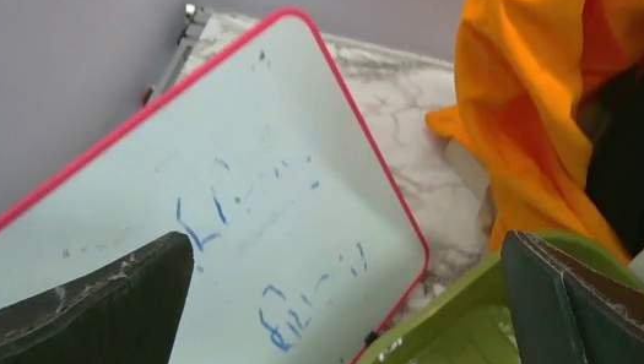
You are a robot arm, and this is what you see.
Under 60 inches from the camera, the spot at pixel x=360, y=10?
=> Yes
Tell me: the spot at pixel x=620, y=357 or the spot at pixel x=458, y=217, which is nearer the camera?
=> The spot at pixel x=620, y=357
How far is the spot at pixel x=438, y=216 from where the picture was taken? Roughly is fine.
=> 24 inches
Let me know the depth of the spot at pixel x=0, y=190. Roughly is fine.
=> 19 inches
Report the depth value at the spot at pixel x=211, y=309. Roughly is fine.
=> 15 inches
